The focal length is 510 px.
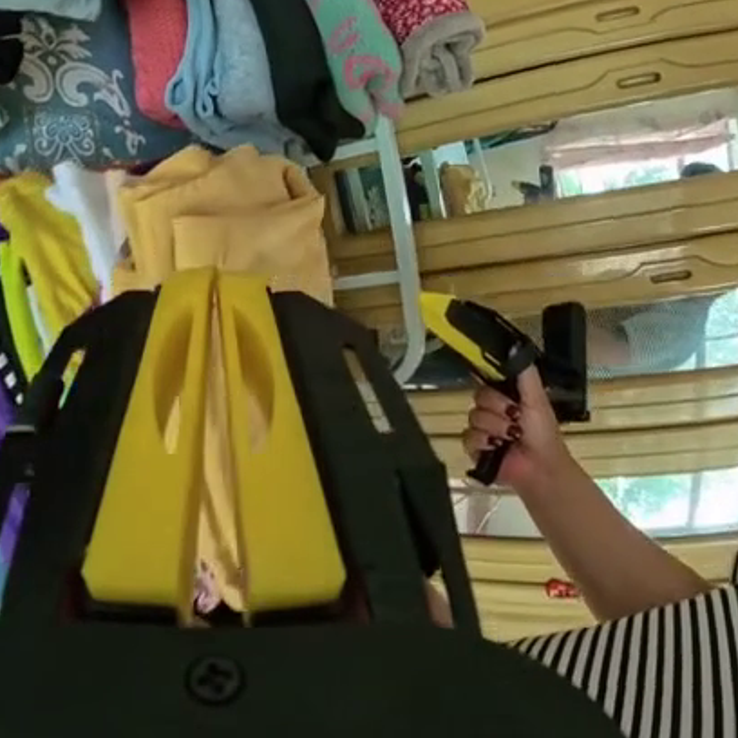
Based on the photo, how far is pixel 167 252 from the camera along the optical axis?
39.7 centimetres

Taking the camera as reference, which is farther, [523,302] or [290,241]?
[523,302]

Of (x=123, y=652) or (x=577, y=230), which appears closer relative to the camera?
(x=123, y=652)

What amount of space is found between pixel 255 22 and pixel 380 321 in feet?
2.50

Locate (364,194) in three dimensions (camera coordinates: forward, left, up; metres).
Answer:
(1.393, -0.001, 0.486)

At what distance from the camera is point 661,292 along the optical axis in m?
1.23

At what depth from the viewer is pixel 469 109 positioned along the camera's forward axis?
1262 millimetres

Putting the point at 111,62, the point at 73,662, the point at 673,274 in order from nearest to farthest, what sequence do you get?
the point at 73,662
the point at 111,62
the point at 673,274

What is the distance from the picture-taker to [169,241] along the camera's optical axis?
397 millimetres

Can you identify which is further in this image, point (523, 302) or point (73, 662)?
point (523, 302)

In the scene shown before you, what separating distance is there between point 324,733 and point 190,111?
85.0 cm

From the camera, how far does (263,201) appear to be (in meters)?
0.48

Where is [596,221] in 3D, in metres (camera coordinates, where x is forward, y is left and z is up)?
(1.241, -0.598, 0.348)

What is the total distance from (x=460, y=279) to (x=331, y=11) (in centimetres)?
79.5

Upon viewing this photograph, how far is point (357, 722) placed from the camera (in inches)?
2.01

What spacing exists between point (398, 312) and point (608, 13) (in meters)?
0.96

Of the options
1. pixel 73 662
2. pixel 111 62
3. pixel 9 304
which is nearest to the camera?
pixel 73 662

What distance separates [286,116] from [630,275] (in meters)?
0.96

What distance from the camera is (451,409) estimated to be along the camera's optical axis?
1.44 metres

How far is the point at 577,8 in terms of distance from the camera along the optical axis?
42.80 inches

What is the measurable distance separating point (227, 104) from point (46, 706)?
0.87 meters

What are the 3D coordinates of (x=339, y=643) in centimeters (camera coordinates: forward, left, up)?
(5.7, 0.2, -3.3)

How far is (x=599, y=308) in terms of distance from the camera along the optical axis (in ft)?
4.29
